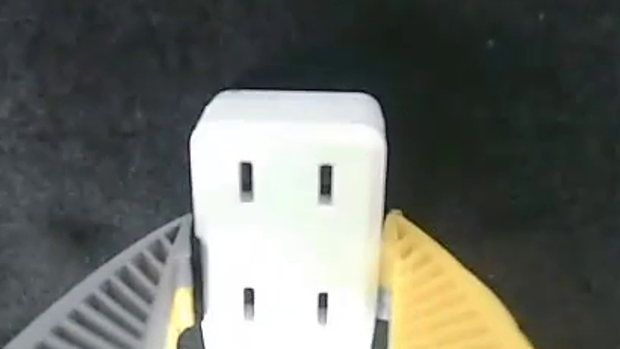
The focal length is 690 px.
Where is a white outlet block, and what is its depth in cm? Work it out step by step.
Pixel: (289, 218)
Edge pixels: (202, 245), (380, 249)
Apparent span = √((380 − 202)² + (249 − 245)²) = 178 px
Real span ≈ 2.9 cm
Depth = focal length × real span / apparent span = 690 × 2.9 / 178 = 11.2 cm
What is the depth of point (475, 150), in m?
0.122
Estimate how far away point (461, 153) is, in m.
0.122
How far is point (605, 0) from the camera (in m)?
0.112
